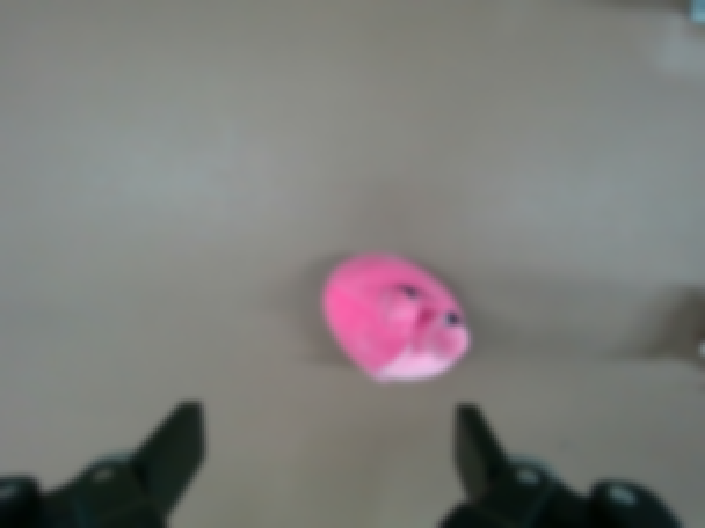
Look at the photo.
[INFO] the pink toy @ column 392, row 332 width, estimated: 14.5 cm
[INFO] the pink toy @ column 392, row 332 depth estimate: 46.1 cm
